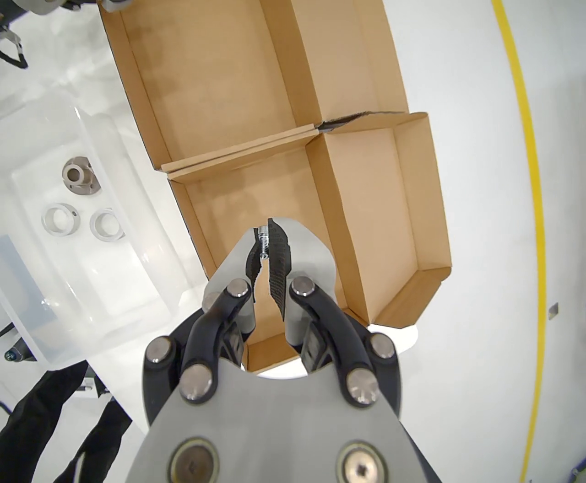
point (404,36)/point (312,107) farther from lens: point (404,36)
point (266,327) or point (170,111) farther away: point (266,327)
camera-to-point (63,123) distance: 11.9 inches
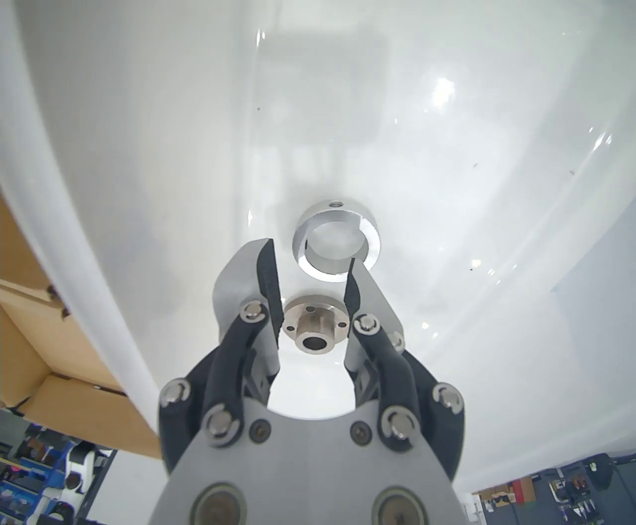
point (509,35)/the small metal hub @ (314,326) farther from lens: the small metal hub @ (314,326)
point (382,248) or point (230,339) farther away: point (382,248)
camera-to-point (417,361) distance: 3.2 inches
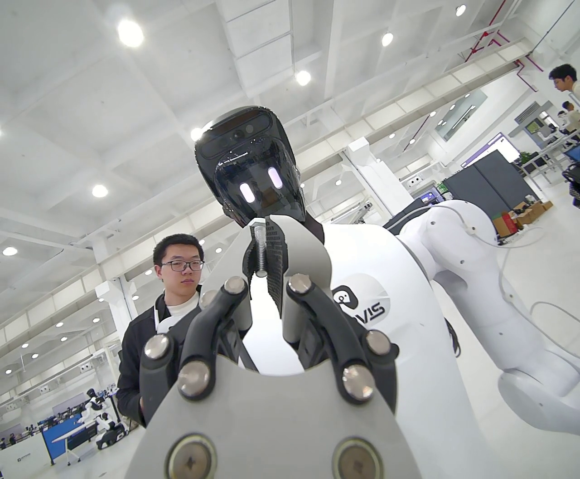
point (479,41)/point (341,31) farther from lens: point (479,41)
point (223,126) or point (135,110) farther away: point (135,110)
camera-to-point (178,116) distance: 137.3 inches
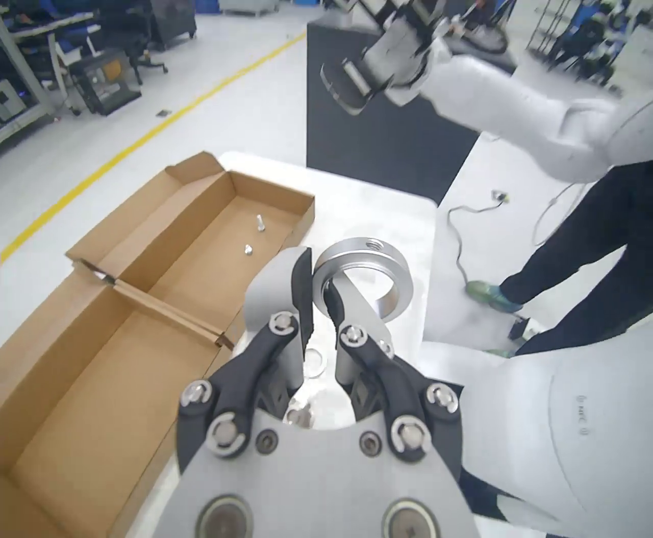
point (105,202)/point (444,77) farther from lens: point (105,202)
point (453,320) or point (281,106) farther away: point (281,106)
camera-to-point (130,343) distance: 15.2 inches
